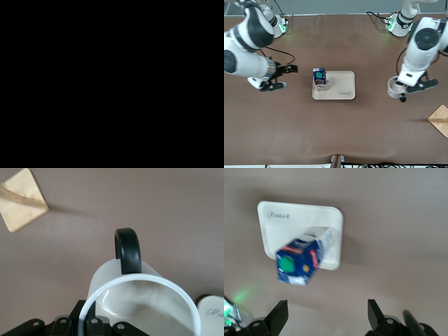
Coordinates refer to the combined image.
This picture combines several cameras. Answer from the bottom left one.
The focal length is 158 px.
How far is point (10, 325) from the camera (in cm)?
55.8
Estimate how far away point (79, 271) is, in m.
0.494
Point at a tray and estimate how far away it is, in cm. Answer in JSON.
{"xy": [211, 318], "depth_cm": 41.5}
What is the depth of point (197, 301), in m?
0.427
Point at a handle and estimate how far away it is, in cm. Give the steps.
Pixel: (128, 250)
Edges: (125, 227), (129, 273)
Apparent size = √((129 − 125)² + (273 − 227)²) = 46 px
True size ≈ 3.5 cm
Depth = focal length × true size / apparent size = 158 × 3.5 / 46 = 12.0 cm
